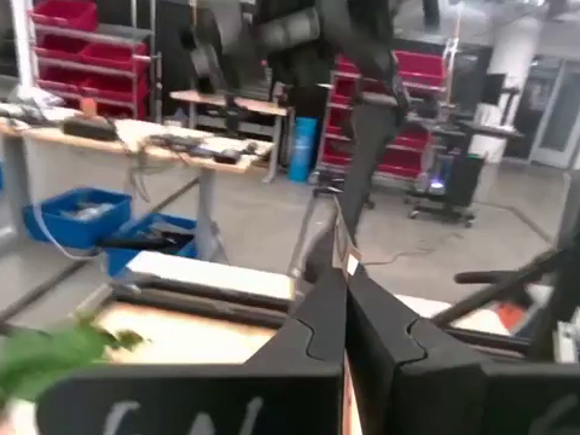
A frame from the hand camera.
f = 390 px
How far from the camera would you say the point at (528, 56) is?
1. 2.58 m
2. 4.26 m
2
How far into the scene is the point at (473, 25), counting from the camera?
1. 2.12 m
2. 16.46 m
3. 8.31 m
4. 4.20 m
4
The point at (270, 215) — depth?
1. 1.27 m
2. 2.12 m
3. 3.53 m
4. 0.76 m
3
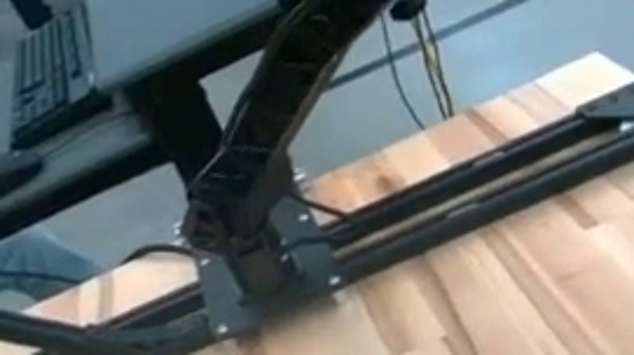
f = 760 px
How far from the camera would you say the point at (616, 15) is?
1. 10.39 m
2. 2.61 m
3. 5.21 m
2
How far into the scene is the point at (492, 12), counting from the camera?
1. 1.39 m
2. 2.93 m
2
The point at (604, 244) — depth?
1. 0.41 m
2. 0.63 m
2
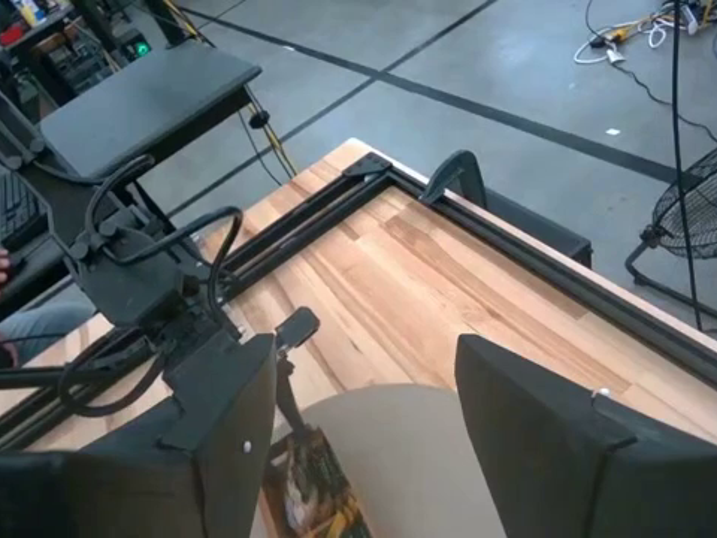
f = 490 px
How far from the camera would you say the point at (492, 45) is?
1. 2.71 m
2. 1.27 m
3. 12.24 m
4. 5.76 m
1
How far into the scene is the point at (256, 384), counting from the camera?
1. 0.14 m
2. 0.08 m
2
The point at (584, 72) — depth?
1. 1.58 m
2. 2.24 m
2
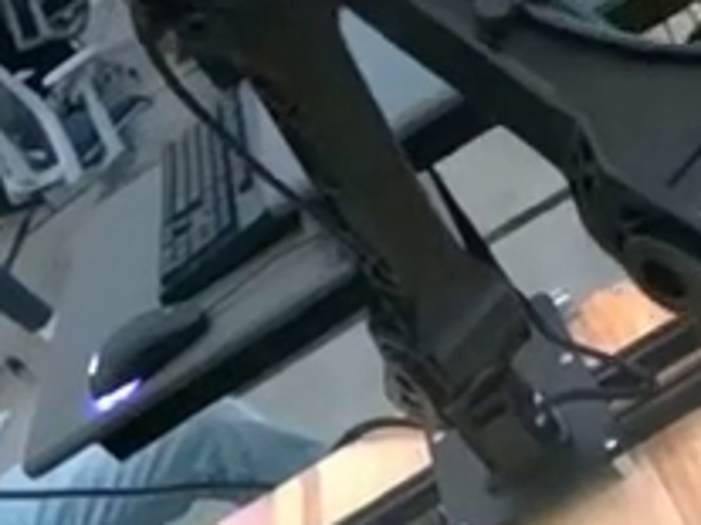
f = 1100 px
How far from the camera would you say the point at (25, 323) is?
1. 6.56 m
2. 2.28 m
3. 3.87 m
3
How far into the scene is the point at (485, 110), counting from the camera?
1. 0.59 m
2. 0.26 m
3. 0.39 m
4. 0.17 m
3
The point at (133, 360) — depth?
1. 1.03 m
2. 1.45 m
1
